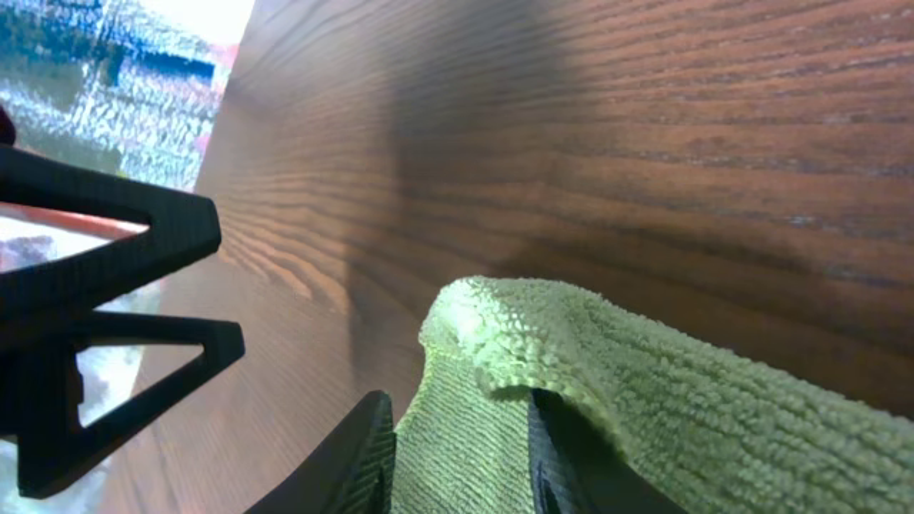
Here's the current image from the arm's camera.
What's the distance between the gripper's fingertips and the lime-green cloth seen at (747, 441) in mm?
Answer: 58 millimetres
